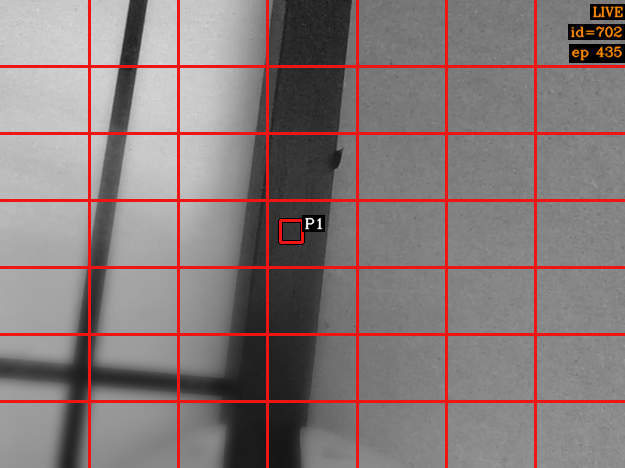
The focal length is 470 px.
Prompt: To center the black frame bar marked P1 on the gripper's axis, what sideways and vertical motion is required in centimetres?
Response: 0.6 cm right and 3.8 cm up

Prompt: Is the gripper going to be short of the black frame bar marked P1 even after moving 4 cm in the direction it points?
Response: No

